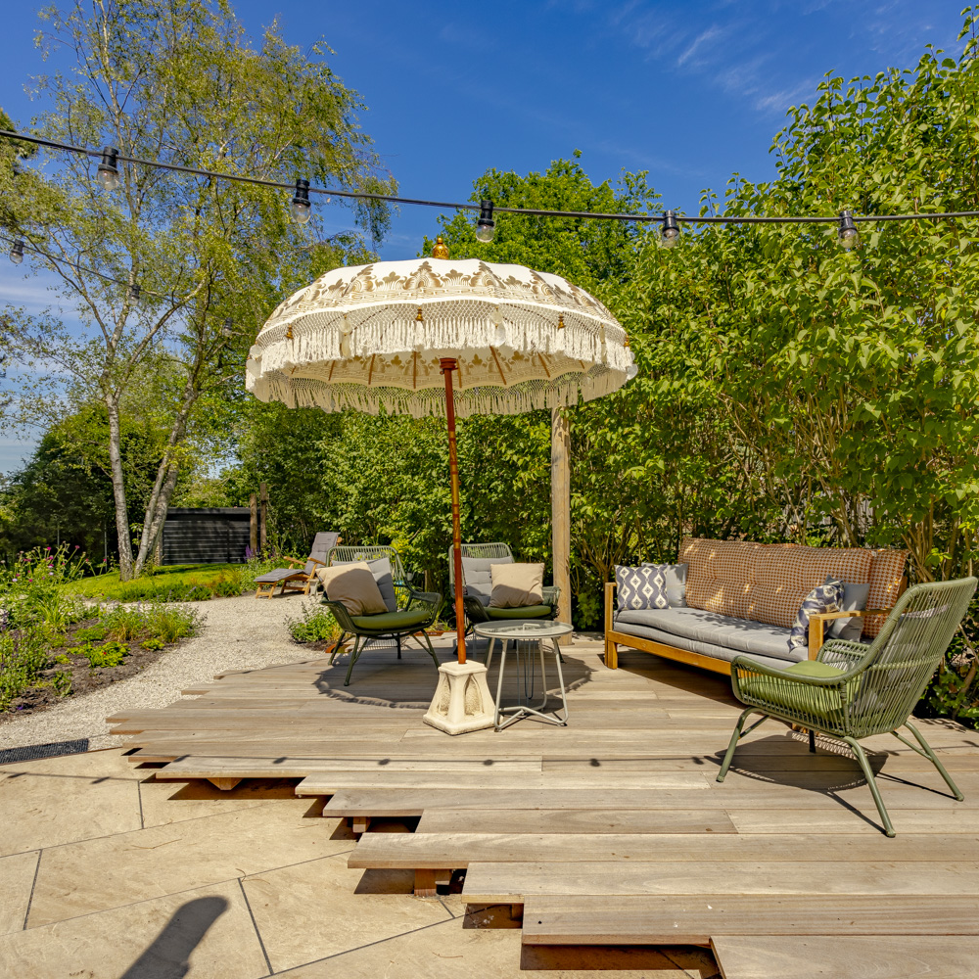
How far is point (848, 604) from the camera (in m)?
4.021
